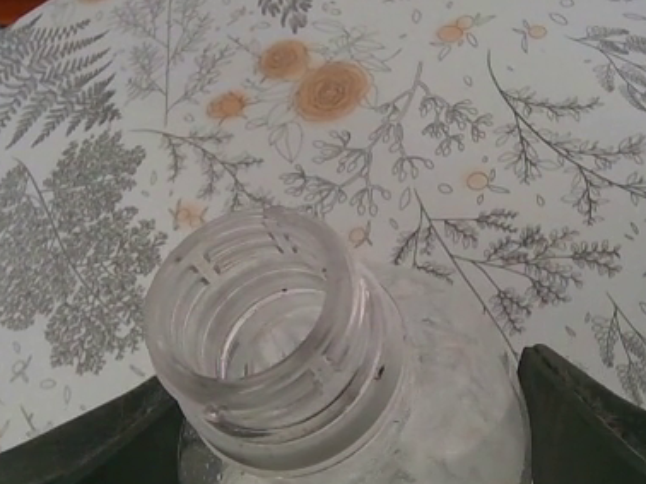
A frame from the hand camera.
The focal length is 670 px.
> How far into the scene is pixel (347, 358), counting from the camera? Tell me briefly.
Its depth is about 9.8 cm.
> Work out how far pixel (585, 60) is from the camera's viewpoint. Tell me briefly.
That's 29.5 cm.
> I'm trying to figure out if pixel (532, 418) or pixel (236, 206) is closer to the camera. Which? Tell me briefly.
Pixel (532, 418) is closer to the camera.
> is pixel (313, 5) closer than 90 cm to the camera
yes
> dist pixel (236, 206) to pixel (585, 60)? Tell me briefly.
Roughly 17.1 cm.
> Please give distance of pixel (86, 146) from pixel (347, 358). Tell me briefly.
It comes to 31.3 cm.
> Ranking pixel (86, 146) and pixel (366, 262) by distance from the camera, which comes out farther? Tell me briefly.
It would be pixel (86, 146).
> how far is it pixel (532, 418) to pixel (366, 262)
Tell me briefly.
14.7 cm
